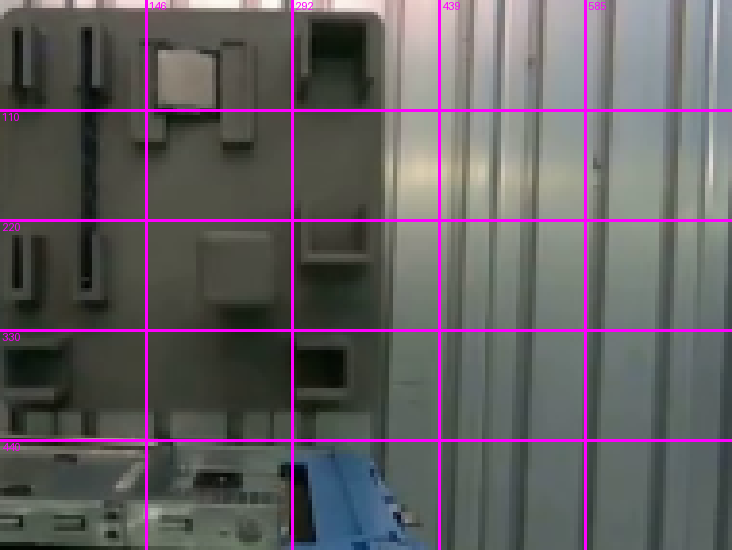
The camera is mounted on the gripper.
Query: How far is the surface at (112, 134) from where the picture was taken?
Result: 474 mm
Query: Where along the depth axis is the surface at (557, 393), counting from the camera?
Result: 501 mm
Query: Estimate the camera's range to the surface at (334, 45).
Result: 474 mm
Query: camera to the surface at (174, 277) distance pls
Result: 474 mm
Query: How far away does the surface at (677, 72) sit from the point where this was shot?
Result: 520 mm
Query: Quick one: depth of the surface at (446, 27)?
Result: 508 mm
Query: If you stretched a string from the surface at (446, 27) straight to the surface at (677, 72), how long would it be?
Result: 134 mm
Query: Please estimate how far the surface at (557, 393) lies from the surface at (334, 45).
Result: 226 mm
